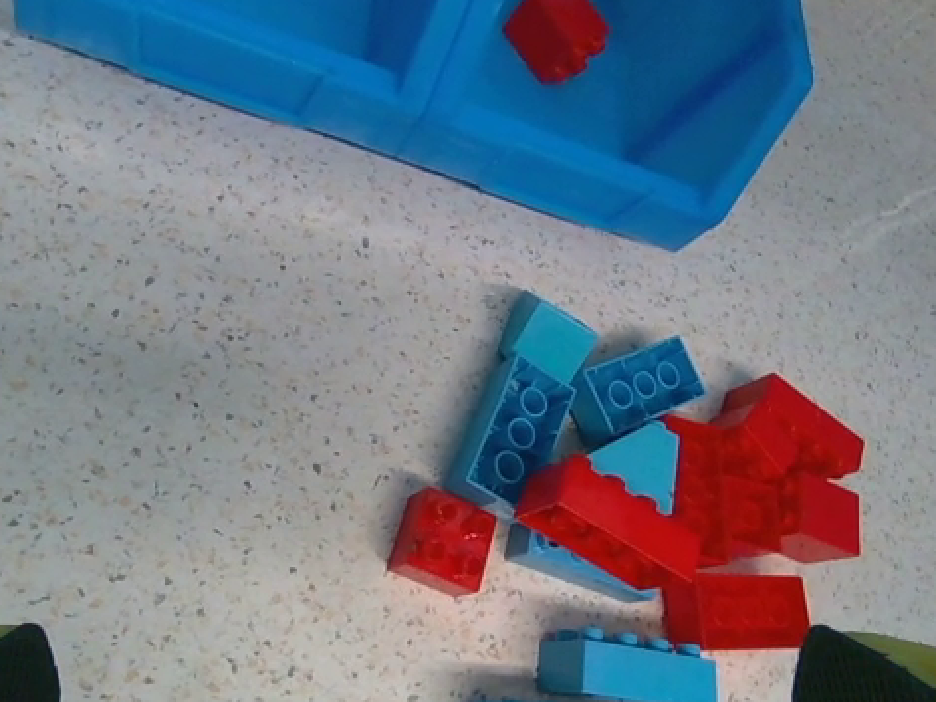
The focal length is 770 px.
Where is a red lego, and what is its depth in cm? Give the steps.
Pixel: (558, 28)
Opposite edges: (522, 55), (592, 3)
Apparent size = sqrt((592 - 522)^2 + (55 - 3)^2) = 87 px
Physical size ≈ 4.4 cm
Distance = focal length * physical size / apparent size = 770 * 4.4 / 87 = 38.9 cm
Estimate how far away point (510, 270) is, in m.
0.371
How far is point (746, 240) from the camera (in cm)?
45.0
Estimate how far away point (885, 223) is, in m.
0.515
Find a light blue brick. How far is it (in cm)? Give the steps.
Pixel: (544, 336)
Opposite edges: (507, 320), (585, 359)
Apparent size = sqrt((585 - 507)^2 + (359 - 320)^2) = 87 px
Physical size ≈ 3.9 cm
Distance = focal length * physical size / apparent size = 770 * 3.9 / 87 = 34.5 cm
